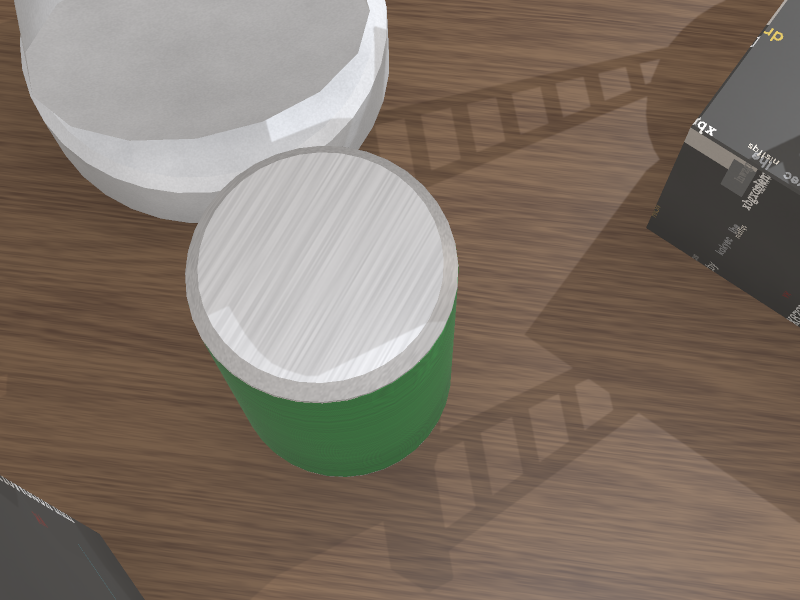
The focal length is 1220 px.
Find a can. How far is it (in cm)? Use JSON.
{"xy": [329, 306], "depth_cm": 32.3}
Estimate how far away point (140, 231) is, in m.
0.45
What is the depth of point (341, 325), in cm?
32.2
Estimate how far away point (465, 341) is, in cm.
43.4
